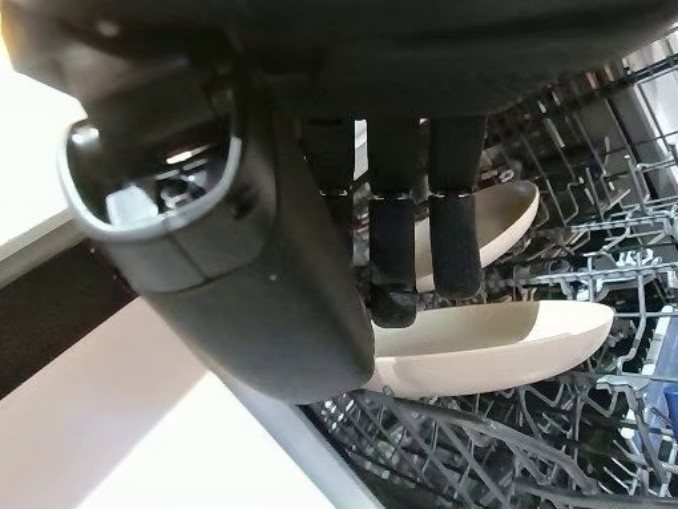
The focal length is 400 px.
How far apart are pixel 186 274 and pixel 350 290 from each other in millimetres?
41

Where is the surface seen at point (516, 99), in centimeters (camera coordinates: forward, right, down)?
(7.3, 3.2, -2.8)

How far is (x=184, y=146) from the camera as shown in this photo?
0.06m

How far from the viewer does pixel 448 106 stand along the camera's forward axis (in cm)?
7.2

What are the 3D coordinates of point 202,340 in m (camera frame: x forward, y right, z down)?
(0.079, -0.027, 0.017)

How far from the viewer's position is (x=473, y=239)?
13.9 centimetres

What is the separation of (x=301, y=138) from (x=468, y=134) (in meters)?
0.05

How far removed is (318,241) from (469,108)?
1.44 inches

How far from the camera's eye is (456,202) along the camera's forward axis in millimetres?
136

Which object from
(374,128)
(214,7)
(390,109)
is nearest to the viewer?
(214,7)

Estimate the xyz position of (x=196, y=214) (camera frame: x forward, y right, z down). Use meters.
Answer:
(0.055, -0.019, -0.005)

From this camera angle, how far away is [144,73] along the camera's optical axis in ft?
0.17

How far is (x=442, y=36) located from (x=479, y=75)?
0.039ft

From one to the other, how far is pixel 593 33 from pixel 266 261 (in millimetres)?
56

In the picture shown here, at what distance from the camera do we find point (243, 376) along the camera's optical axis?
3.70 inches

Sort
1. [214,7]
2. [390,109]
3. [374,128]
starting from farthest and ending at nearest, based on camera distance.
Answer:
[374,128], [390,109], [214,7]

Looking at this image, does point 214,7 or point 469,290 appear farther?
point 469,290

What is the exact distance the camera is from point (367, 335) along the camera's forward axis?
107mm

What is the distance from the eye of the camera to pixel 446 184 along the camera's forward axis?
0.442ft

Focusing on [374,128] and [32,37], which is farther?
[374,128]

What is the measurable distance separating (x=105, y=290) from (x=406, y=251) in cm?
10.2

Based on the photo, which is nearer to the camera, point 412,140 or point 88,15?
point 88,15

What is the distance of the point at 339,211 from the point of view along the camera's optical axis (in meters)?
0.13
